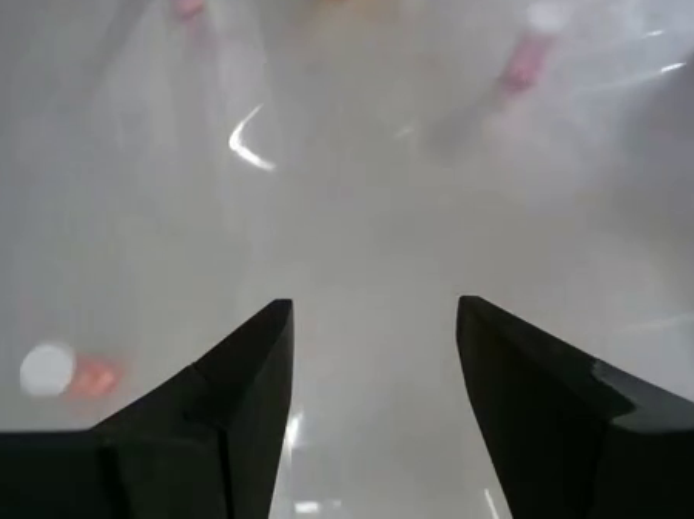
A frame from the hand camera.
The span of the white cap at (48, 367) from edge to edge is 4 centimeters.
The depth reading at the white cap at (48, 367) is 32 centimeters.
